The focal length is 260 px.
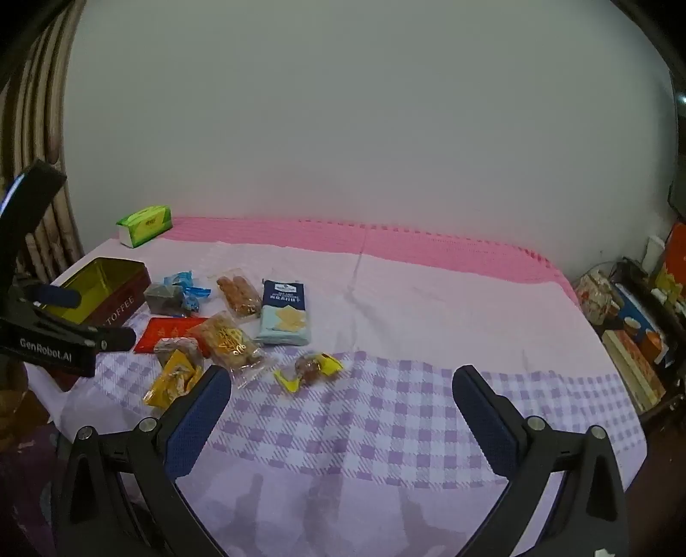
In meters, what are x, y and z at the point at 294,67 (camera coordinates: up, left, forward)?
(0.496, 0.104, 0.423)

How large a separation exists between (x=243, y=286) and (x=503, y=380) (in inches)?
14.22

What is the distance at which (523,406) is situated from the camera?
21.6 centimetres

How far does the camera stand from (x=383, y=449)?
192 millimetres

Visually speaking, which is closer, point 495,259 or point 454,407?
point 454,407

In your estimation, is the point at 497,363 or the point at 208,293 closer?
the point at 497,363

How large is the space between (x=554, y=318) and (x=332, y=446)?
0.418 m

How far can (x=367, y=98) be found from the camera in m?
0.449

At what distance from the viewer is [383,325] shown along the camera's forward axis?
0.334 m

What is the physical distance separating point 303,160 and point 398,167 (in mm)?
212

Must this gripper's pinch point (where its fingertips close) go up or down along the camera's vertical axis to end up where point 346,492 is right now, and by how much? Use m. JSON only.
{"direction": "down", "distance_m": 0.117}

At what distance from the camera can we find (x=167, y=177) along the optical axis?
0.592 meters

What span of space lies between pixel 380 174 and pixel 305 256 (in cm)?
24.8

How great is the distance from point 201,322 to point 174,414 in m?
0.227

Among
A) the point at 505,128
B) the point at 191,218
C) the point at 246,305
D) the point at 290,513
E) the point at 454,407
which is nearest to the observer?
the point at 290,513

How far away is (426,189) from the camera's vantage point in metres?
0.536

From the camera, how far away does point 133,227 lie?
0.500 m

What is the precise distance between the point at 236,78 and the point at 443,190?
0.567 meters

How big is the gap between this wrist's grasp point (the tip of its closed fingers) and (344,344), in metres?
0.176

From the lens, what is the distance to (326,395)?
9.48 inches

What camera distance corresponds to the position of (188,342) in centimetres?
22.6

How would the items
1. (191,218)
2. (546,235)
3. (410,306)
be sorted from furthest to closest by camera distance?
(191,218)
(546,235)
(410,306)

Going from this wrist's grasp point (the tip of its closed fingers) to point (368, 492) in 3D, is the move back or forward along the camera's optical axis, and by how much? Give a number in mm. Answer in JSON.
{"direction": "forward", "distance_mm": 29}

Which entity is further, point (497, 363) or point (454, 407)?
point (497, 363)

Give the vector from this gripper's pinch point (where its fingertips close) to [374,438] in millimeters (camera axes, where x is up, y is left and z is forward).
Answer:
(-90, -27, 71)

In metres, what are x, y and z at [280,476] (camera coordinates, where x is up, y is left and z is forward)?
(-0.146, 0.048, 0.167)

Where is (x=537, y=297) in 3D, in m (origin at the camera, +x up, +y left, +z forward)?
(-0.012, -0.375, 0.406)
